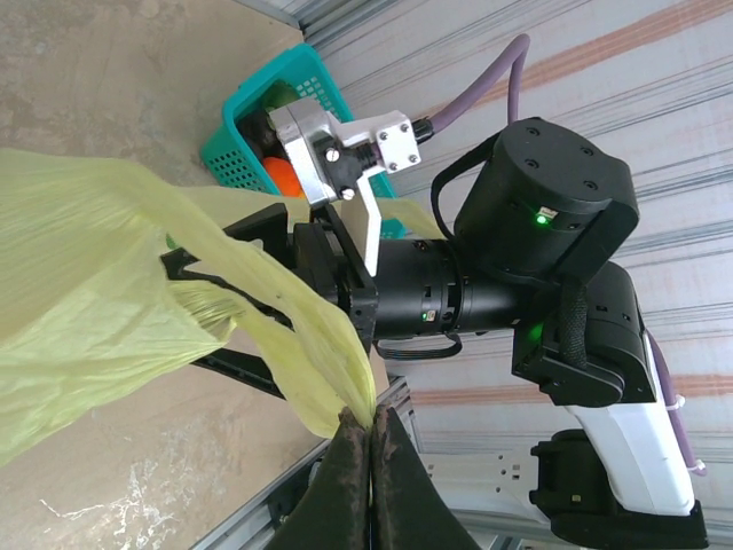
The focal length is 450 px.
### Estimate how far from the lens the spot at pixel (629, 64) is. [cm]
64.6 cm.

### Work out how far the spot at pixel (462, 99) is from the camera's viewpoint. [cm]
19.1 cm.

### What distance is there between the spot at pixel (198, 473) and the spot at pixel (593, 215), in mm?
496 mm.

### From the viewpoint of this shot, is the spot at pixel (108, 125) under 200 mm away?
No.

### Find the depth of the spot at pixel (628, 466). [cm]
33.7 cm.

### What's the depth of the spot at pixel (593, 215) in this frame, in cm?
19.3 cm.

